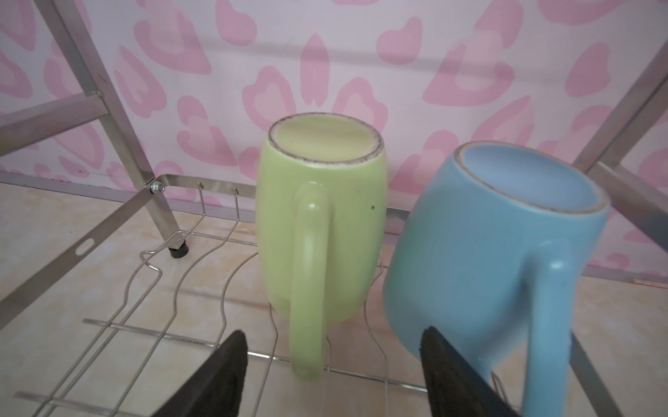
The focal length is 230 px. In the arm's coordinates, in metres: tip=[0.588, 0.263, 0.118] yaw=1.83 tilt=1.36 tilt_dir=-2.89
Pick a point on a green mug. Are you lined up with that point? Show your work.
Green mug: at (321, 200)
Going straight down, the gripper lands at: (329, 345)
Error right in the image ≈ -0.006 m
Error up in the image ≈ 0.035 m
Image right, in the arm's axes = (cos(yaw), sin(yaw)) = (cos(1.83), sin(1.83)) = (-0.256, 0.967)
Image up, in the arm's axes = (-sin(yaw), cos(yaw)) = (-0.967, -0.256)
Move = error right · image right + error up · image up = -0.006 · (-0.256, 0.967) + 0.035 · (-0.967, -0.256) = (-0.032, -0.015) m
Goal = tip + move = (0.588, 0.263) + (-0.032, -0.015) = (0.556, 0.248) m
Distance to move = √((-0.032)² + (-0.015)²) = 0.035 m
Lined up (within 0.02 m)? 0.035 ≥ 0.02, so no
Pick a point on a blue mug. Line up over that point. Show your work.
Blue mug: at (504, 225)
Going straight down, the gripper lands at: (329, 345)
Error right in the image ≈ 0.063 m
Error up in the image ≈ 0.023 m
Image right, in the arm's axes = (cos(yaw), sin(yaw)) = (cos(1.83), sin(1.83)) = (-0.256, 0.967)
Image up, in the arm's axes = (-sin(yaw), cos(yaw)) = (-0.967, -0.256)
Move = error right · image right + error up · image up = 0.063 · (-0.256, 0.967) + 0.023 · (-0.967, -0.256) = (-0.038, 0.055) m
Goal = tip + move = (0.588, 0.263) + (-0.038, 0.055) = (0.550, 0.318) m
Distance to move = √((-0.038)² + 0.055²) = 0.067 m
Lined up before the move (within 0.02 m)? 0.067 ≥ 0.02, so no
